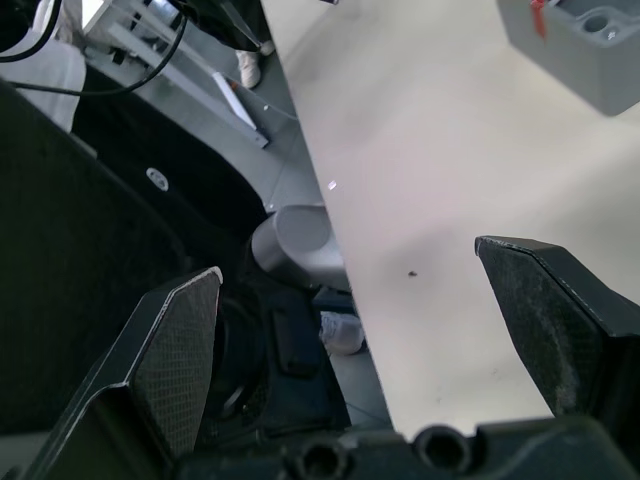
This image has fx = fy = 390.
distance from camera to the point at 131,359: 6 centimetres
distance camera to the point at 476,402: 15 centimetres
farther from camera (the point at 167,451 vs the point at 497,47): the point at 497,47
Euclidean distance the point at 430,64 to the point at 167,451: 24 centimetres
the point at 553,218 distance from lens: 16 centimetres
